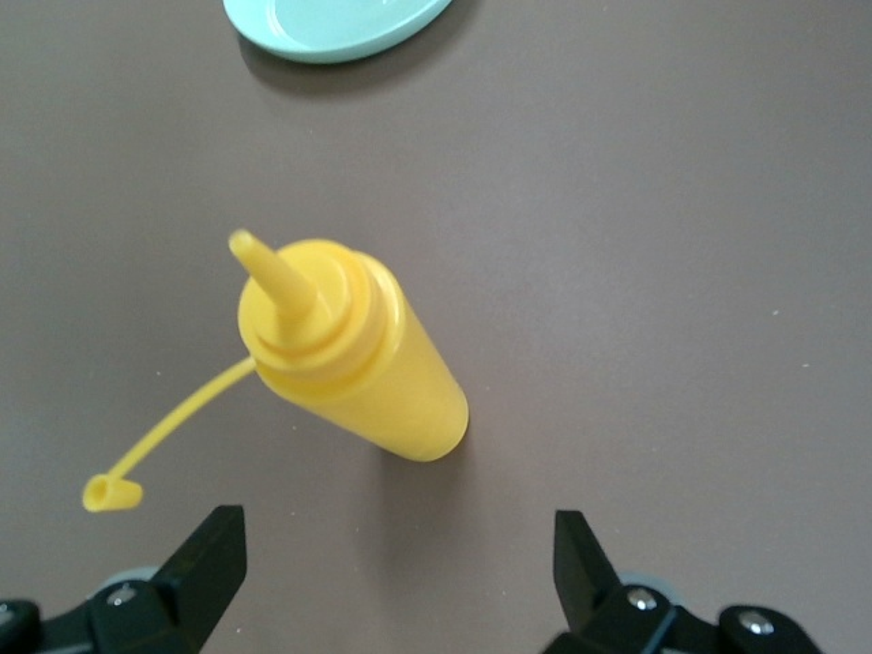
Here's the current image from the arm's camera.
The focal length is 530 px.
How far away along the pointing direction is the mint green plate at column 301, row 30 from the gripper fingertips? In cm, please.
26.0 centimeters
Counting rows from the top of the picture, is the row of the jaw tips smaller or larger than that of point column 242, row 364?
larger
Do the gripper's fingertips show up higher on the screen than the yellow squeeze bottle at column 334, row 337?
no
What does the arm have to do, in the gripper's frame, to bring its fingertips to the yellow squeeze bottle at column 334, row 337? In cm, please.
left 1.6 centimeters; up 6.1 centimeters; back 2.3 centimeters
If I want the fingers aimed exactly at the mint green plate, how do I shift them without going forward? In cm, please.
left 9.0 centimeters; up 25.5 centimeters
